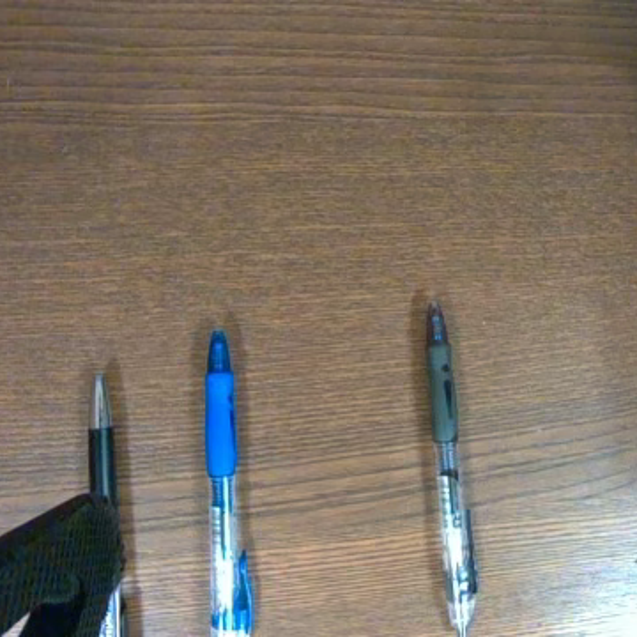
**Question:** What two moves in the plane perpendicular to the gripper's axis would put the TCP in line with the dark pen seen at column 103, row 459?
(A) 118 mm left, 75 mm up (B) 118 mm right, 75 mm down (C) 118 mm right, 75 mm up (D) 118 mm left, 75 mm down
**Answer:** (D) 118 mm left, 75 mm down

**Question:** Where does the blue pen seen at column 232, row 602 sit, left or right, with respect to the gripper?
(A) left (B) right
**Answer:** (A) left

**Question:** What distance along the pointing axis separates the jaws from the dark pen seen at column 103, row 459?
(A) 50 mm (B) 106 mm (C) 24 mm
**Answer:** (B) 106 mm

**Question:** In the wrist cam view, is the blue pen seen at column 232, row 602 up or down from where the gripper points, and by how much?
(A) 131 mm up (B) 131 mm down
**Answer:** (B) 131 mm down

